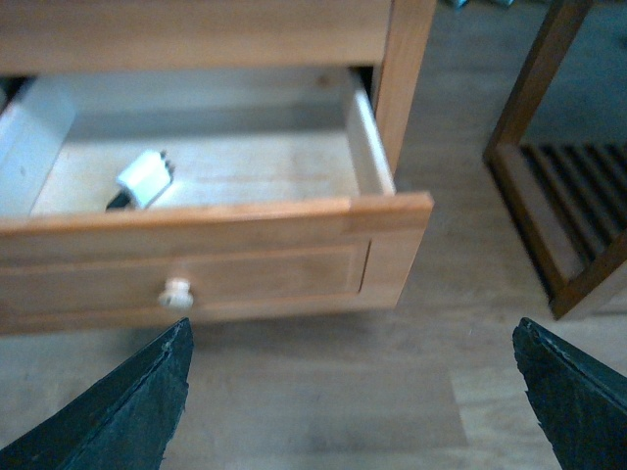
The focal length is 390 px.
The camera is separated from the charger at (x=146, y=178) by 0.389 m.
The picture puts the drawer at (x=245, y=263) at a depth of 0.287 m.
Looking through the camera, point (x=457, y=146) is about 0.923 m away.
